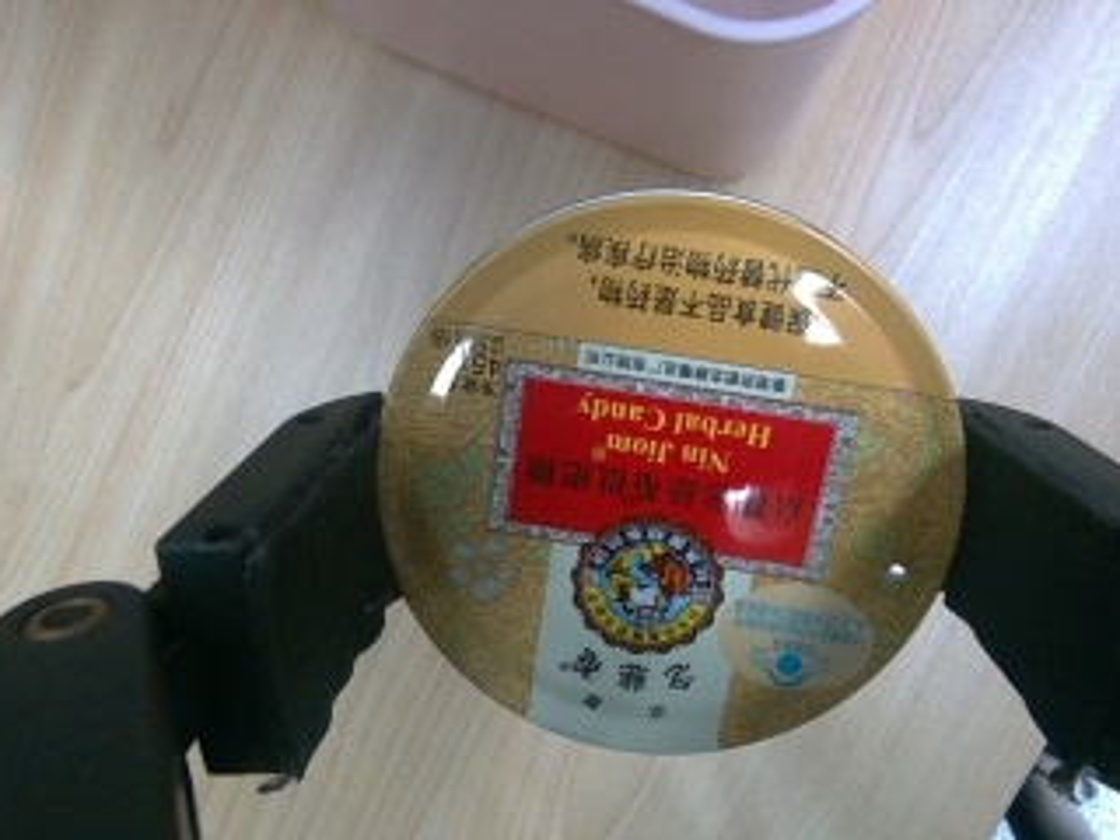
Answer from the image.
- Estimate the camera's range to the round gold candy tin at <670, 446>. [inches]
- 3.4 inches
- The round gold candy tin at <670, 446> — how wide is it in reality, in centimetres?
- 6.7 centimetres
